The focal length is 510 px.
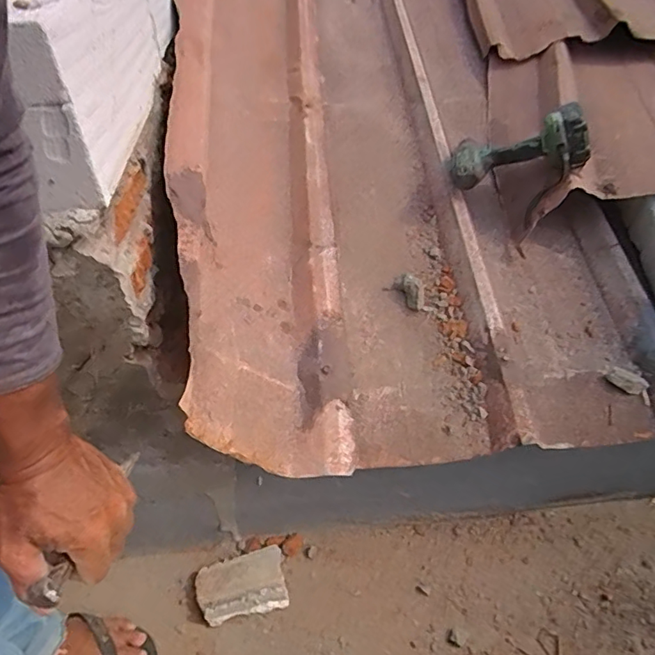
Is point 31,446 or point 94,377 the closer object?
point 31,446

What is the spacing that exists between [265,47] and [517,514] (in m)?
1.194

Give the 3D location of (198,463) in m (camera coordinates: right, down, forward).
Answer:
(-0.184, 0.194, 0.733)

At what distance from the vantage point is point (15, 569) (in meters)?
0.381

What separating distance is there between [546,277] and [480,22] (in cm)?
78.0

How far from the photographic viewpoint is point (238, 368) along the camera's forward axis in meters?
0.649

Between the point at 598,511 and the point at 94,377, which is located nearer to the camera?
the point at 94,377

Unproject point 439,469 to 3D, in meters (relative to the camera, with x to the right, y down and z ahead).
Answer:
(0.181, 0.228, 0.826)

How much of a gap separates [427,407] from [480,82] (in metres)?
0.852

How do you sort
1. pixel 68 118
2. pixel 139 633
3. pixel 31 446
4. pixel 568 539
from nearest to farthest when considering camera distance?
1. pixel 31 446
2. pixel 68 118
3. pixel 139 633
4. pixel 568 539

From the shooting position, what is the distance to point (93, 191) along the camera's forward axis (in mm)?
502

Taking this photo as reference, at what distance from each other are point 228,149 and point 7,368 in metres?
0.727

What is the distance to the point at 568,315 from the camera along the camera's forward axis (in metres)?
0.822

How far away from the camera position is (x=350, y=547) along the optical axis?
83.0 centimetres

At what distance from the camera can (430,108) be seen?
1.090m

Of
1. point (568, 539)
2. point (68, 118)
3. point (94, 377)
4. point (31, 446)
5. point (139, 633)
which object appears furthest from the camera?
point (568, 539)

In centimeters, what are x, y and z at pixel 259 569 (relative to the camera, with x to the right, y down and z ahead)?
(-10.5, 37.2, 78.7)

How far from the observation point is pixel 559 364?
0.773 meters

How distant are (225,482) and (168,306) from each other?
0.276 metres

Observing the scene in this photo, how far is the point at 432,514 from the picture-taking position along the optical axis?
876 mm

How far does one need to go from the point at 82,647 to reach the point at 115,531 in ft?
1.313

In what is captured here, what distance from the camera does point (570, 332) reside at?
0.807 metres
